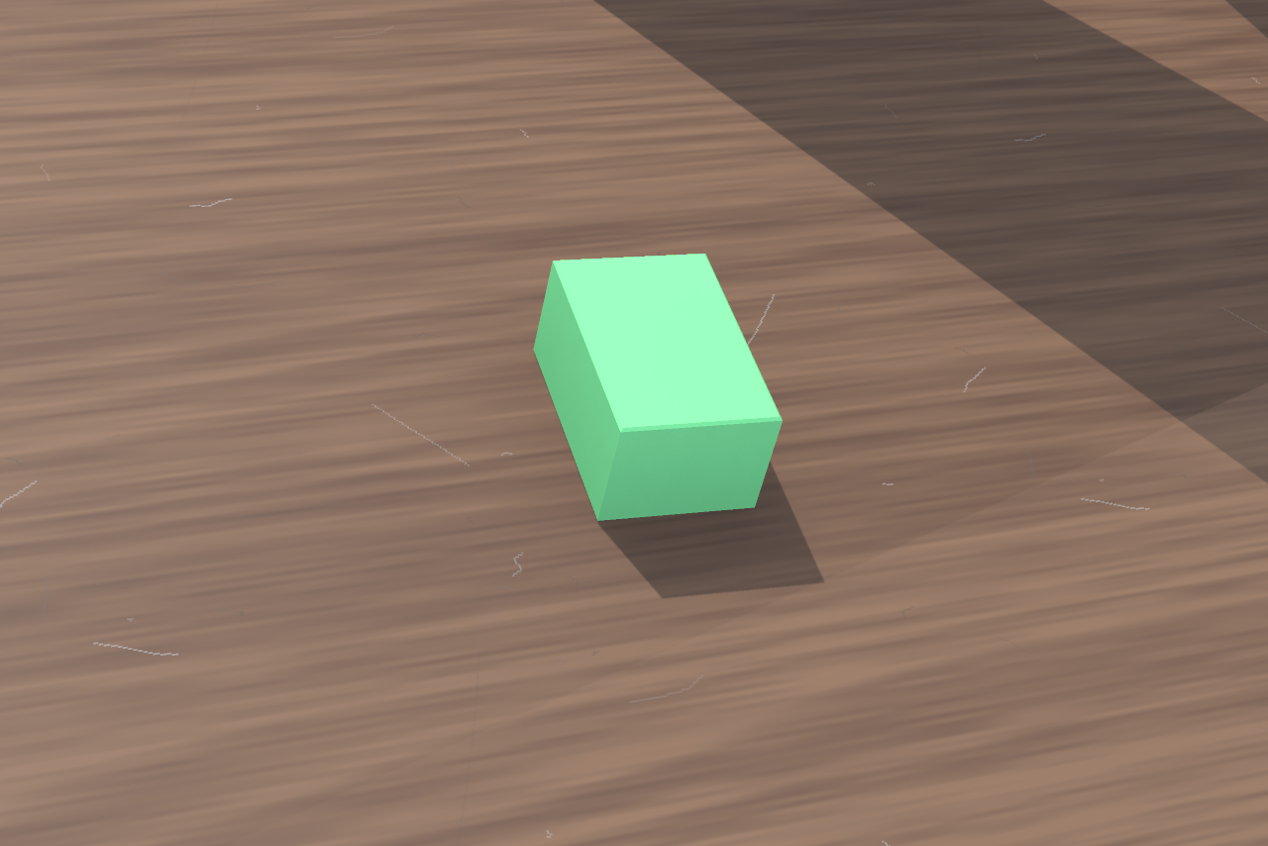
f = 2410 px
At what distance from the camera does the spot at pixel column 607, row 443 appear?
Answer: Maybe 16.6 inches.
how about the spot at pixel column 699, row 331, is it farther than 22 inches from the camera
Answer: no
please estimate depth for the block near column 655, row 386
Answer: Somewhere near 16.7 inches.
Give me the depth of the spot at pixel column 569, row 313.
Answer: Roughly 17.2 inches from the viewpoint.
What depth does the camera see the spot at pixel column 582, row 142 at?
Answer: Estimated at 20.1 inches.
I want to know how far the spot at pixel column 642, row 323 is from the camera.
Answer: 17.1 inches, roughly.
